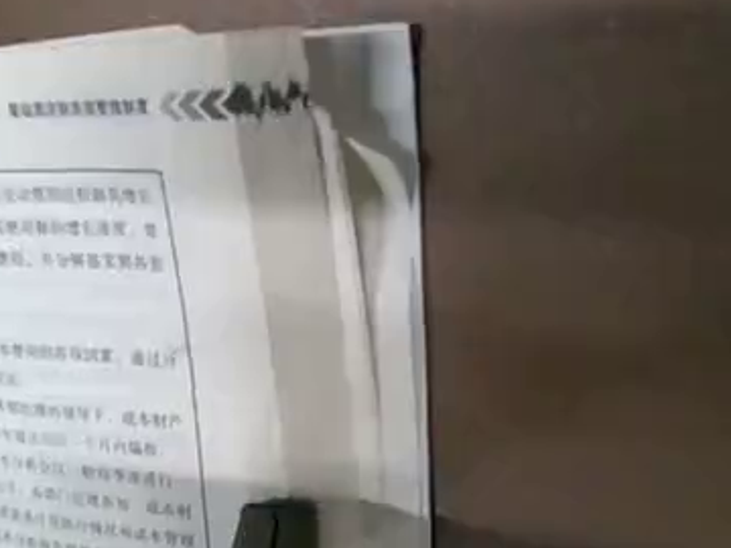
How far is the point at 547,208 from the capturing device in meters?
0.123

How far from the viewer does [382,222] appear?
5.34 inches

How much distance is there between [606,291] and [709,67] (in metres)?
0.035

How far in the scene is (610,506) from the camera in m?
0.129

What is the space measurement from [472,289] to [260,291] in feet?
0.125

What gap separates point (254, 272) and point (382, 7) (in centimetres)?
5.1

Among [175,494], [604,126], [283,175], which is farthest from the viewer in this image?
[175,494]

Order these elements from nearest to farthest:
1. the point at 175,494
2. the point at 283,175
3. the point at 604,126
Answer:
the point at 604,126 < the point at 283,175 < the point at 175,494

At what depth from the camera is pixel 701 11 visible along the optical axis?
0.104 metres

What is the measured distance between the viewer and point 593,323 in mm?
123

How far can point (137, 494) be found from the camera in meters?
0.161

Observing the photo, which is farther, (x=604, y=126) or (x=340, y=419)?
(x=340, y=419)

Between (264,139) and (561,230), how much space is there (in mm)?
52

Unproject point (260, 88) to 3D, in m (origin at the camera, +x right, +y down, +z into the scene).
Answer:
(-0.018, -0.032, 0.134)

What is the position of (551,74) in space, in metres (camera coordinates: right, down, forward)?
(0.027, -0.030, 0.117)

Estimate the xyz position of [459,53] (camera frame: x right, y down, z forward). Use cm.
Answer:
(1.5, -3.5, 12.4)

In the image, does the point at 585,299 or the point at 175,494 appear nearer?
the point at 585,299

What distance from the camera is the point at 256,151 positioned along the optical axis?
0.448ft

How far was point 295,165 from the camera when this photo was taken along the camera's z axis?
0.136 m

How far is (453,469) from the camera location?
144mm

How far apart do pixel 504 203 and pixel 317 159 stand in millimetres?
33

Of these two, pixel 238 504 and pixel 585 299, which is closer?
pixel 585 299
